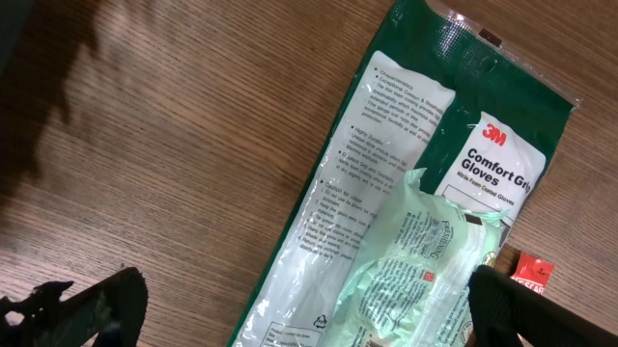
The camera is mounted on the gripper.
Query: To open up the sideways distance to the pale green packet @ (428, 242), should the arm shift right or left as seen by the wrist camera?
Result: left
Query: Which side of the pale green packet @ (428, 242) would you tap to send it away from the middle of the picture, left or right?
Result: left
